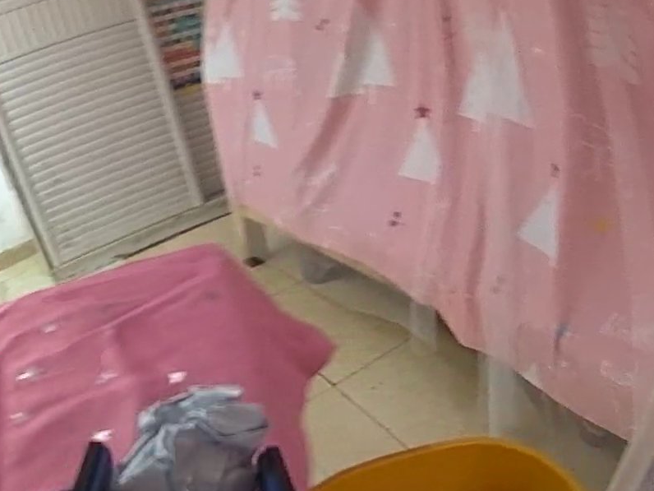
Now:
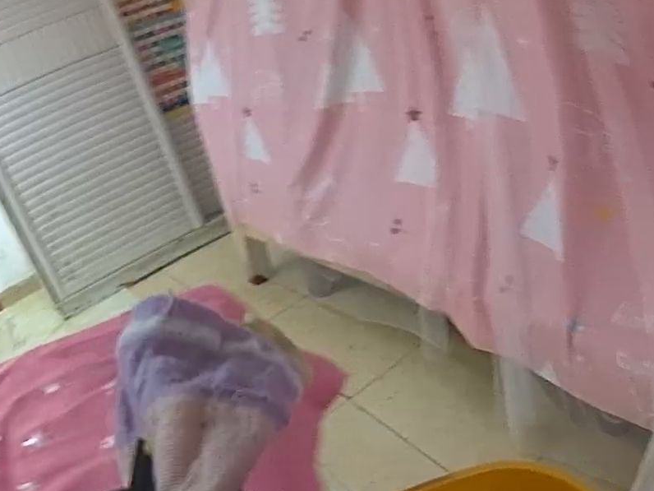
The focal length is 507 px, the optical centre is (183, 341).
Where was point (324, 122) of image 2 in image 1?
[333, 111]
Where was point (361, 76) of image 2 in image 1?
[373, 70]
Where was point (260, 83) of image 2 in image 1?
[273, 68]
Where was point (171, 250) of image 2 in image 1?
[169, 226]
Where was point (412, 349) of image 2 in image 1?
[401, 342]
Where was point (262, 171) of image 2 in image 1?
[267, 154]
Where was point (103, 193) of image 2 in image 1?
[106, 164]
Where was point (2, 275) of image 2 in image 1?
out of view
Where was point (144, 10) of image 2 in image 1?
out of view
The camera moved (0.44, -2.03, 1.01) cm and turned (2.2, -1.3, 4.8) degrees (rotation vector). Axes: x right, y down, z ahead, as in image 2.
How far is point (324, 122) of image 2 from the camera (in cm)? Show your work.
Match in image 1: (333, 111)
Lens distortion: too large to triangulate
Estimated depth ≈ 115.8 cm
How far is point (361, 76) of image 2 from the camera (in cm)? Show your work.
Match in image 1: (373, 70)
Lens distortion: too large to triangulate
Estimated depth ≈ 99.4 cm
